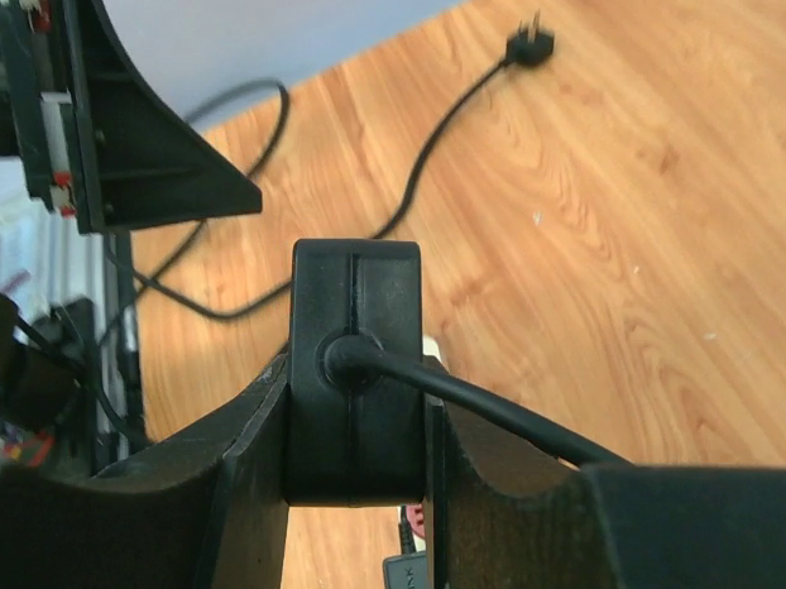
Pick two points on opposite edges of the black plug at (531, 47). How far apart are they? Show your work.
True size: about 3.7 cm
Opposite edges: (517, 30), (542, 61)
Size in the image = sqrt((542 - 517)^2 + (61 - 30)^2) = 40 px
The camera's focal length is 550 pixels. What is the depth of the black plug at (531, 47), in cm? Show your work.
Depth = focal length * true size / size in the image = 550 * 3.7 / 40 = 50.9 cm
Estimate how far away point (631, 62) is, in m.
0.466
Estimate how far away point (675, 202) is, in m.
0.394
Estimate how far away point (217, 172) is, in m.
0.258
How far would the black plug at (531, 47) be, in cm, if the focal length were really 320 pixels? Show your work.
Depth = focal length * true size / size in the image = 320 * 3.7 / 40 = 29.6 cm
